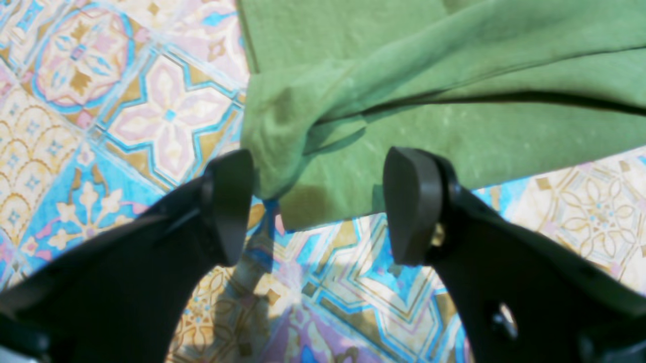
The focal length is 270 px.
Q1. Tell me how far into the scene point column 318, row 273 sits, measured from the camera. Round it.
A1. About 16cm.

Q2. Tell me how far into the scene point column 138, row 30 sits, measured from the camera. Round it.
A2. About 20cm.

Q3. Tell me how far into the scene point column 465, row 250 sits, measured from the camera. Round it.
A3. About 8cm.

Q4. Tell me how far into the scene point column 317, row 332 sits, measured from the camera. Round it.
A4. About 16cm.

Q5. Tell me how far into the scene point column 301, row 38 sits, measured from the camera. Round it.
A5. About 19cm.

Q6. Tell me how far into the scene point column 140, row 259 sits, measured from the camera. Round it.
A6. About 6cm.

